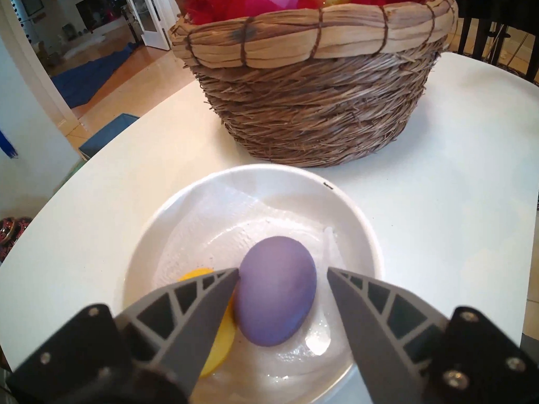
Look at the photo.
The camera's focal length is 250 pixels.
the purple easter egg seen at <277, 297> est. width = 4 cm.
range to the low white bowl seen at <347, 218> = 14 cm.
